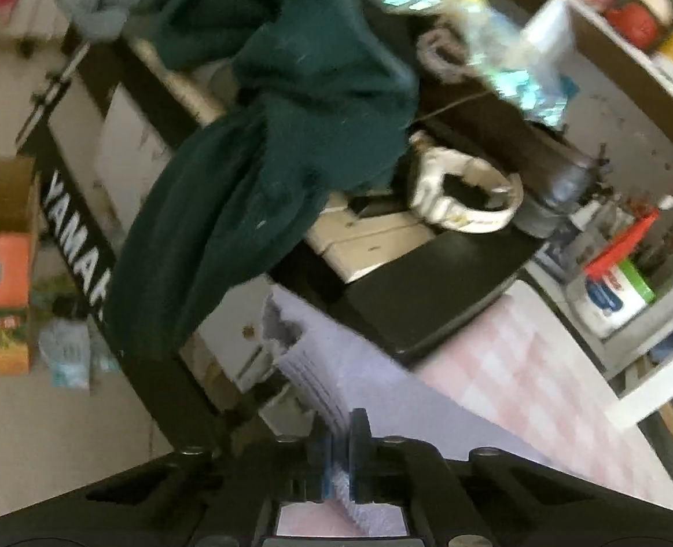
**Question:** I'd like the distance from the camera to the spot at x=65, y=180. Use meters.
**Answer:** 0.669 m

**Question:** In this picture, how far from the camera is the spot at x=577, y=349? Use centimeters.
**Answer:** 41.8 cm

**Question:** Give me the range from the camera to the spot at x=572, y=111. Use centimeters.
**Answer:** 62.9 cm

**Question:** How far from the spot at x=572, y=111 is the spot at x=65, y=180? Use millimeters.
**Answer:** 901 mm

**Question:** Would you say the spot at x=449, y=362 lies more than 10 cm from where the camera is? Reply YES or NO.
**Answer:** YES

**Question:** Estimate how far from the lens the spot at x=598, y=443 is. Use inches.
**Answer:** 11.8 in

